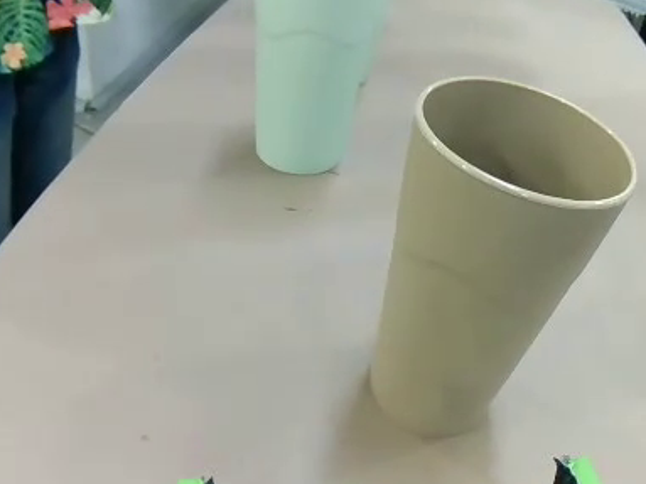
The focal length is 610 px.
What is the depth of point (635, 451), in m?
0.32
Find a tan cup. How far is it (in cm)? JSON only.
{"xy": [500, 258], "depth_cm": 20.2}
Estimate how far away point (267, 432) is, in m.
0.30
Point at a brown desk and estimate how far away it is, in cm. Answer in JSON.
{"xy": [105, 324], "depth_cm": 32.6}
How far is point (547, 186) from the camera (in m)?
0.26
